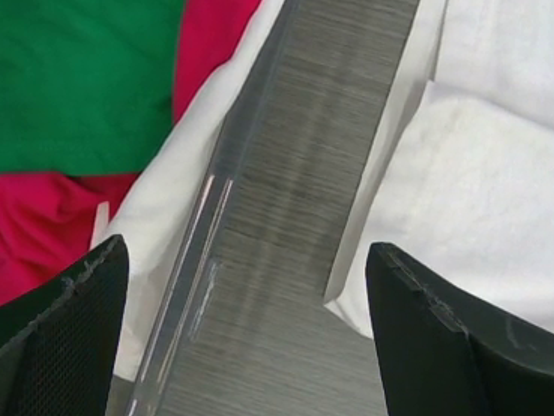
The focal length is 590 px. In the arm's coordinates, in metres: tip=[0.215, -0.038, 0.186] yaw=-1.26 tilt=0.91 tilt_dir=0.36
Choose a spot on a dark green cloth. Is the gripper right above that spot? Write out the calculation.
Dark green cloth: pixel (5, 41)
Where the gripper would land: (276, 227)
Error right in the picture ≈ -0.134 m
Error up in the picture ≈ 0.095 m
Picture right, in the arm's axes = (cos(yaw), sin(yaw)) = (cos(-1.26), sin(-1.26)) = (0.306, -0.952)
Picture up, in the arm's axes = (-sin(yaw), cos(yaw)) = (0.952, 0.306)
Move = error right · picture right + error up · picture up = -0.134 · (0.306, -0.952) + 0.095 · (0.952, 0.306) = (0.049, 0.157) m
New position = tip + move = (0.215, -0.038) + (0.049, 0.157) = (0.264, 0.119) m
Length of the move = √(0.049² + 0.157²) = 0.164 m
Lined up (within 0.02 m)? 0.164 ≥ 0.02, so no
